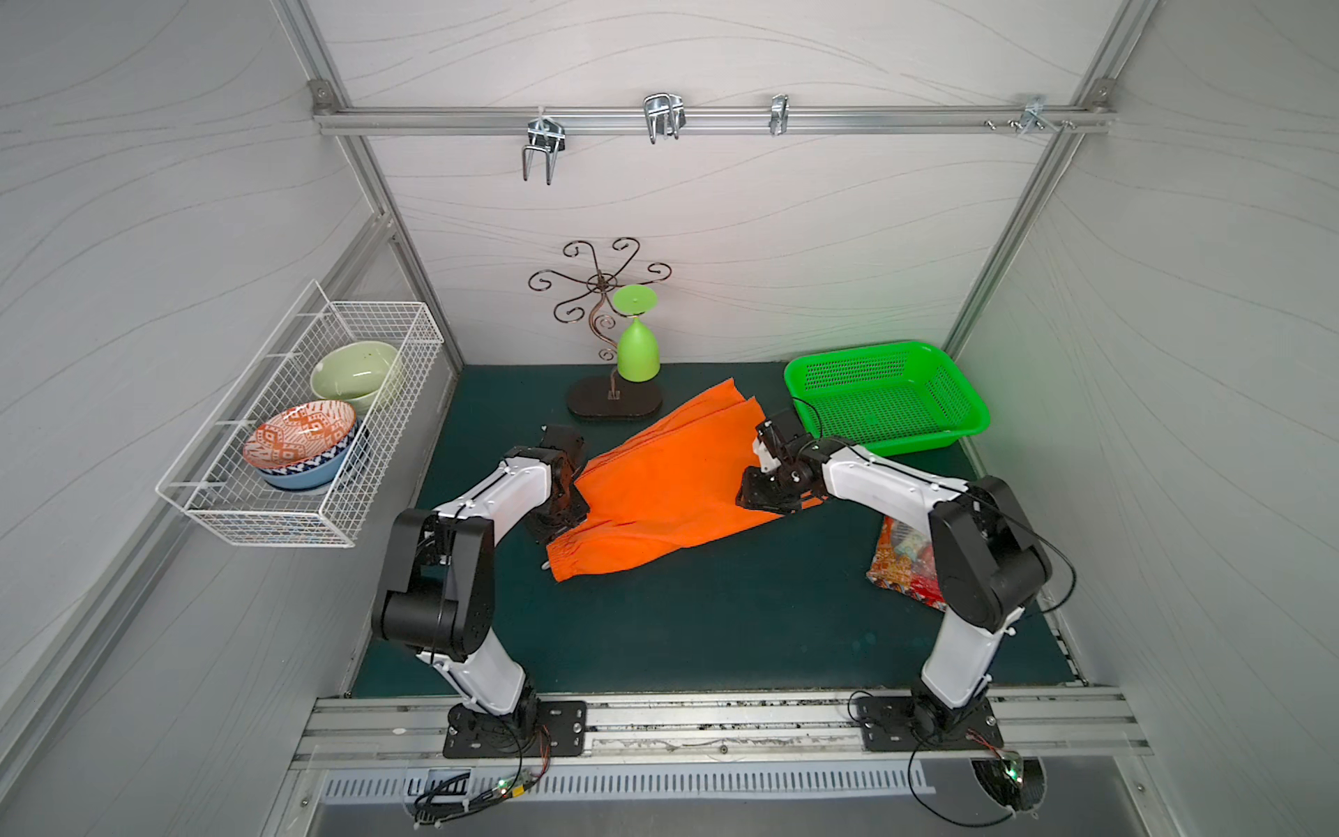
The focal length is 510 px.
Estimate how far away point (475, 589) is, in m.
0.469
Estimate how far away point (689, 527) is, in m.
0.933
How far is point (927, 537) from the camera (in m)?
0.518
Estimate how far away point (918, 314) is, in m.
1.159
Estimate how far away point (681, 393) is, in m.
1.166
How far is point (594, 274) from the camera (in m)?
0.935
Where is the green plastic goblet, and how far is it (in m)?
(639, 359), 0.940 m
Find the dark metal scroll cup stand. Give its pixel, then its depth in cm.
(614, 397), 115.0 cm
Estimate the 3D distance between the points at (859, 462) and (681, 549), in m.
0.409
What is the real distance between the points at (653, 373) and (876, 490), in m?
0.501
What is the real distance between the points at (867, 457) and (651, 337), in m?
0.464
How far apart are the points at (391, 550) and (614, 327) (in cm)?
61.2
